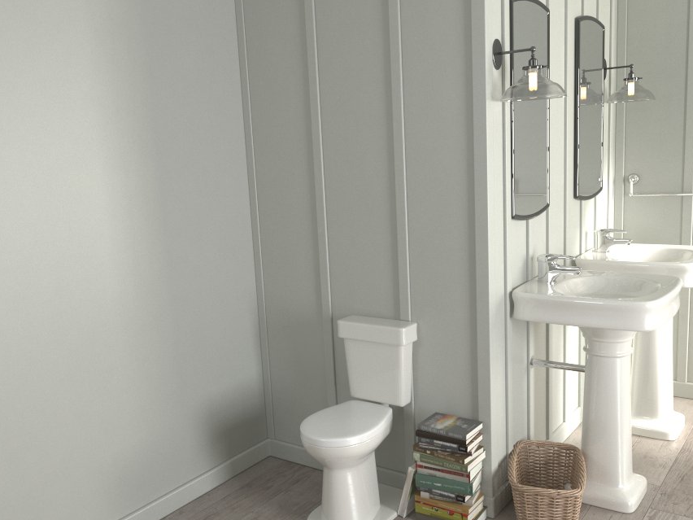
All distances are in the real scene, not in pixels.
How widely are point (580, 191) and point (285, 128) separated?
58.5 inches

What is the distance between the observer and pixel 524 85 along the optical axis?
2605 mm

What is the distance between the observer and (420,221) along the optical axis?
2.89 m

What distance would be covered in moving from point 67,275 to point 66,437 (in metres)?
0.60

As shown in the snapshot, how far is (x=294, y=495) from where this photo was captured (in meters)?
3.15

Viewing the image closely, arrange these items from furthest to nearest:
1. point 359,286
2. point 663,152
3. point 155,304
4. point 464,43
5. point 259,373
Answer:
1. point 663,152
2. point 259,373
3. point 359,286
4. point 155,304
5. point 464,43

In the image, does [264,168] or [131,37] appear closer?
[131,37]

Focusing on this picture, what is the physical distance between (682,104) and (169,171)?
2712 millimetres

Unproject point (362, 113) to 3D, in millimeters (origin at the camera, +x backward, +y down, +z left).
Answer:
(-2963, -597, -64)

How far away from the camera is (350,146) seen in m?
3.02

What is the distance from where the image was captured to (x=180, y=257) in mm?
3020

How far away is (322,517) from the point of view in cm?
288

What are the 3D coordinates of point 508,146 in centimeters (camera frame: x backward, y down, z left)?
(-284, -44, -62)

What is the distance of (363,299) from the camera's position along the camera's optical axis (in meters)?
3.11

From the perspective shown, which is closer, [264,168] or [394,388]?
[394,388]

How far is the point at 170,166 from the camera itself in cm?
295

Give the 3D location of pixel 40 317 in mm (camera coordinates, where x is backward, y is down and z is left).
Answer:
(-2476, 204, 1086)

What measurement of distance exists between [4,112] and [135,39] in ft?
2.15

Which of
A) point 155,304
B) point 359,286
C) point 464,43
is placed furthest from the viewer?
point 359,286

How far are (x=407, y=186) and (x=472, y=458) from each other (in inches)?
42.8

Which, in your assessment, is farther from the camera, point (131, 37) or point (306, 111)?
point (306, 111)

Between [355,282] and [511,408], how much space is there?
0.83m

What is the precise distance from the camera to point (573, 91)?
11.4 ft
